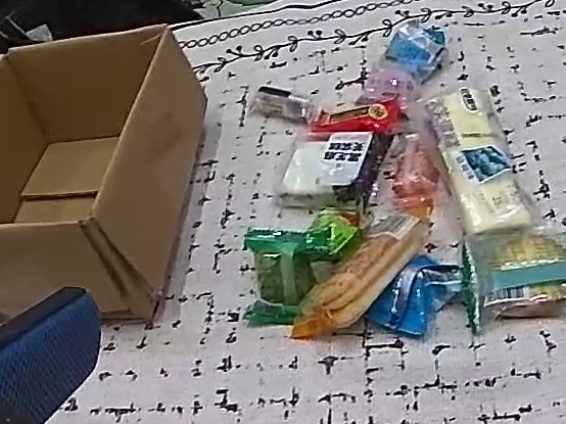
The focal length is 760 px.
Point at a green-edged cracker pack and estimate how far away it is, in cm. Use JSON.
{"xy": [526, 270], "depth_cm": 40.7}
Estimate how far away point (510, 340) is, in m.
0.393
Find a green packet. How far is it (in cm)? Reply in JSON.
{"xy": [290, 253], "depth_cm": 43.4}
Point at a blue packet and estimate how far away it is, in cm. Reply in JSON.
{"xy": [407, 294], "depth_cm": 41.1}
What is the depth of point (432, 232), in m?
0.477
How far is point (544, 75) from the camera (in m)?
0.548
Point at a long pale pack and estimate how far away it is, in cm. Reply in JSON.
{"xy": [479, 156], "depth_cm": 47.2}
